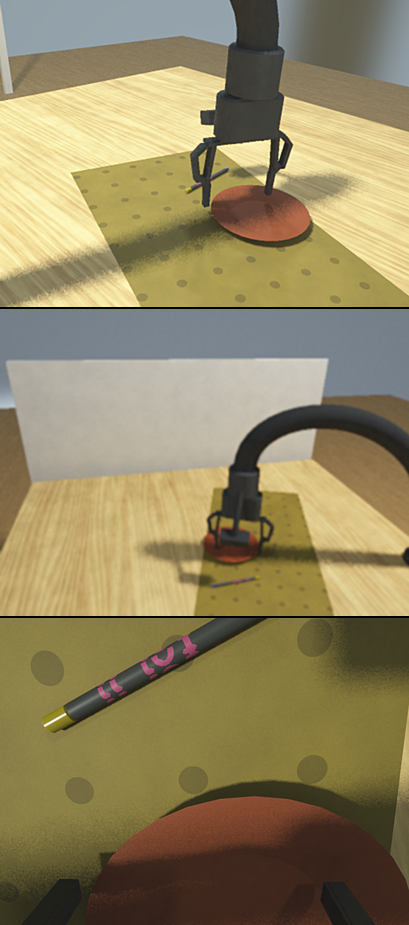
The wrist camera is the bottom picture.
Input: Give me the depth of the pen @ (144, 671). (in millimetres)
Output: about 95 millimetres
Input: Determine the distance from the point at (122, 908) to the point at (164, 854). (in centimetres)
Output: about 3.6 centimetres
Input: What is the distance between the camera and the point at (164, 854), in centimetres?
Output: about 11.3 centimetres
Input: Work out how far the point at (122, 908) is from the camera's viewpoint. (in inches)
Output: about 4.8 inches
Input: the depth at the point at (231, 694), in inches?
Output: about 4.1 inches
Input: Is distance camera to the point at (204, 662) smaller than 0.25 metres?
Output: yes
